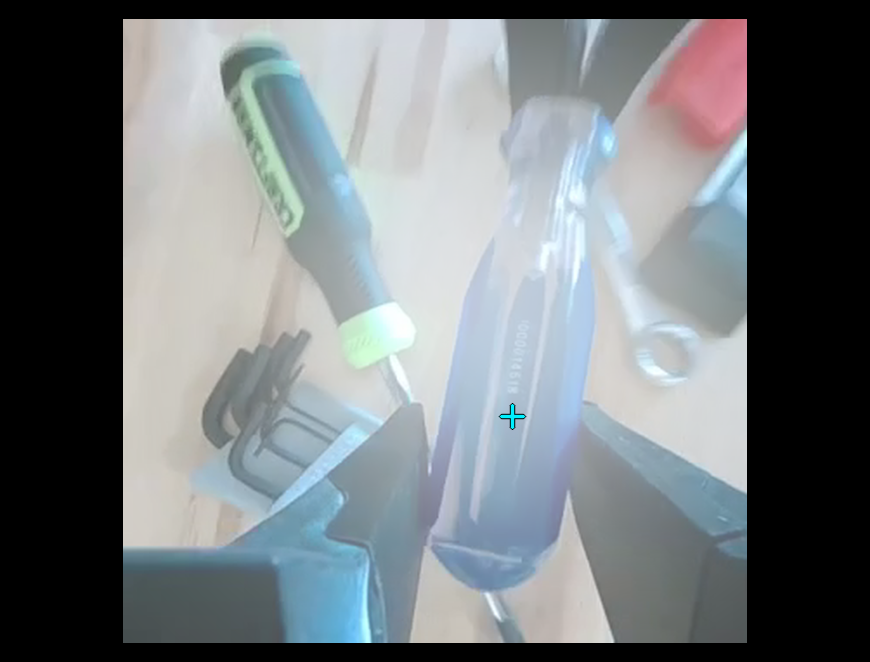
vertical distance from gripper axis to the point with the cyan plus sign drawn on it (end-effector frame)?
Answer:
Up 0.5 inches
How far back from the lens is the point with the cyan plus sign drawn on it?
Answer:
Roughly 3.5 inches
